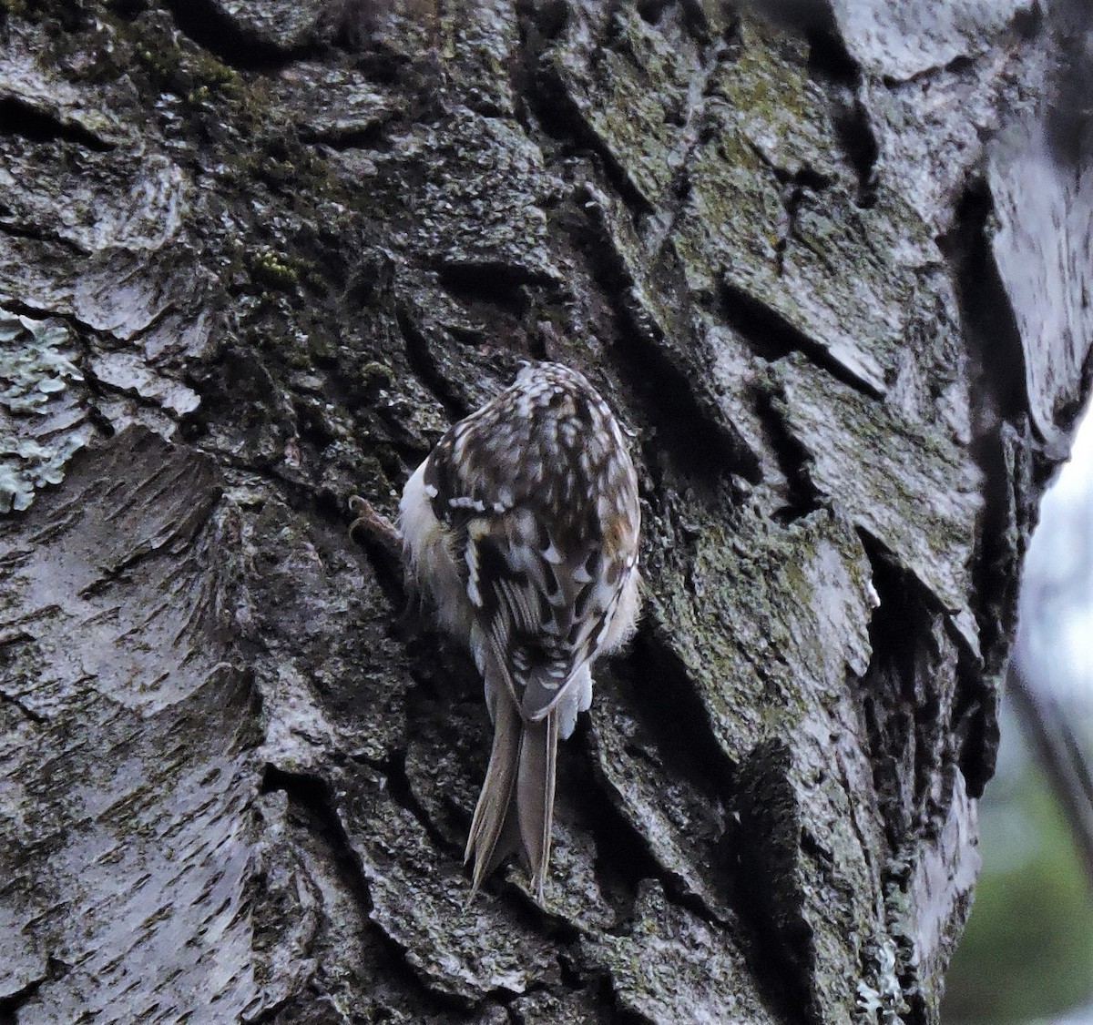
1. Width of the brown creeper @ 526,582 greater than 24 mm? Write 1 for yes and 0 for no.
1
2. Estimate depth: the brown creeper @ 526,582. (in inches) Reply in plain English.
The range from the camera to the brown creeper @ 526,582 is 14.8 in.
